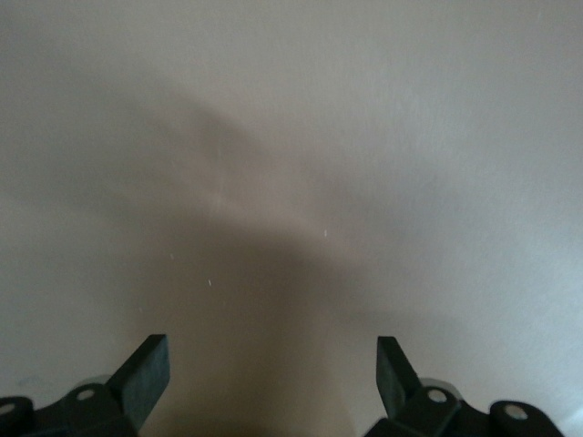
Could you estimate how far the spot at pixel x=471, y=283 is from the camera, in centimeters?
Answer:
31.6 cm
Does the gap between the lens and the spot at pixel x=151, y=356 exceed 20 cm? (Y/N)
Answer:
N
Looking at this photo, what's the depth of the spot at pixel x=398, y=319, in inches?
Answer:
12.8 in
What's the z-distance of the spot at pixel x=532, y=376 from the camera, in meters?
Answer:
0.406 m
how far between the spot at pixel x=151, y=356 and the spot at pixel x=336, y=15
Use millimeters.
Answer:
193 mm
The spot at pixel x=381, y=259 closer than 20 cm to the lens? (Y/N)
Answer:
N
